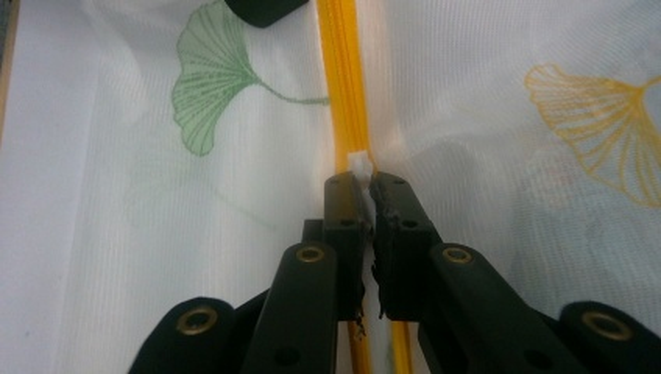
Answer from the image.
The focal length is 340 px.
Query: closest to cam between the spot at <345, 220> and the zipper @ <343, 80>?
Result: The spot at <345, 220> is nearer.
